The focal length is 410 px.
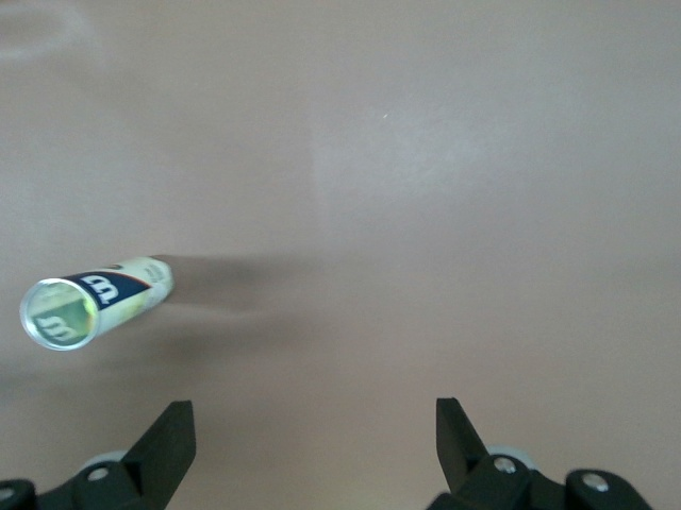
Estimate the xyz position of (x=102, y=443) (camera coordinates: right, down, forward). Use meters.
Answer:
(-0.387, 0.301, 0.656)

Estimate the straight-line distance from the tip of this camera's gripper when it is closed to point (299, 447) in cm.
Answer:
55.3

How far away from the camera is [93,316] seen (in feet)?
1.416

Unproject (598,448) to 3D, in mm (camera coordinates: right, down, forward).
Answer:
(409, 309, 653)

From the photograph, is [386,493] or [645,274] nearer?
[645,274]

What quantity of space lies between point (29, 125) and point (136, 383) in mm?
412

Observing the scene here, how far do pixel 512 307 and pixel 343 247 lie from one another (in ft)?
0.894

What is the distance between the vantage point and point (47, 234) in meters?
0.609

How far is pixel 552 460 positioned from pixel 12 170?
0.941 metres

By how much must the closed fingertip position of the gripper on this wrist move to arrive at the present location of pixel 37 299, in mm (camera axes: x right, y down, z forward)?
(-311, -15, 265)

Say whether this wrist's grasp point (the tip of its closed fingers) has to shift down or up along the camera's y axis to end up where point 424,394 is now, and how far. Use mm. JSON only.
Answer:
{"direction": "down", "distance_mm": 156}

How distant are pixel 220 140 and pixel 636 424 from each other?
777 mm

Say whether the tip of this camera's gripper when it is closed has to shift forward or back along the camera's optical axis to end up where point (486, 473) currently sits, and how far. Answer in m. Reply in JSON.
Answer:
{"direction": "back", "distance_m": 0.062}

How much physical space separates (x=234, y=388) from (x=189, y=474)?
0.169 metres

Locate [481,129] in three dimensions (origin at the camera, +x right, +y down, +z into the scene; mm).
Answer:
(198, -183, 587)

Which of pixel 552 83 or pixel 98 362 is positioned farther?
pixel 98 362

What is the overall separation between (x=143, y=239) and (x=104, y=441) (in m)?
0.337

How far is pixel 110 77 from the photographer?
57.9cm

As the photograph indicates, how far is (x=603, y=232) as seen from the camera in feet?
1.988

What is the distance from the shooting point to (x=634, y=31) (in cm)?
56.7

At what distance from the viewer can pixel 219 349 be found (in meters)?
0.633

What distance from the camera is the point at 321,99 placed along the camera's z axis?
0.583m

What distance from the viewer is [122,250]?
613 mm

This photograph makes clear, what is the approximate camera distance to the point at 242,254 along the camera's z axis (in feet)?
2.012
